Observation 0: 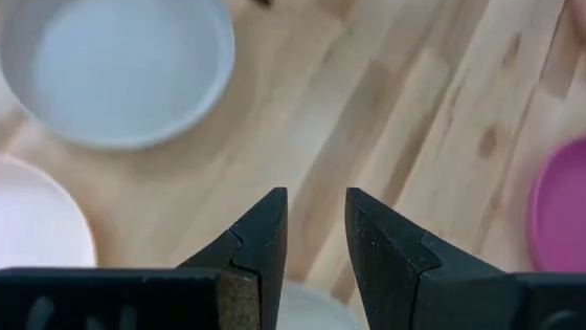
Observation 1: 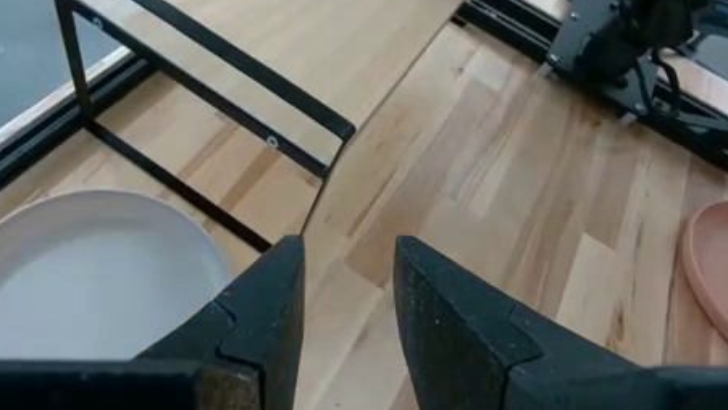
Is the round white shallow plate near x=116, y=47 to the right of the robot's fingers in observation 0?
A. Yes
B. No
B
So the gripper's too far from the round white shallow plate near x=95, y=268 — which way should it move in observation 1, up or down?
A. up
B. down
B
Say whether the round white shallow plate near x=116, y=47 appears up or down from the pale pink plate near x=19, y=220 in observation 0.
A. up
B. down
A
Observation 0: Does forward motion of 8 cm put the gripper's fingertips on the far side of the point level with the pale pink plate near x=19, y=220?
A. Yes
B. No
B
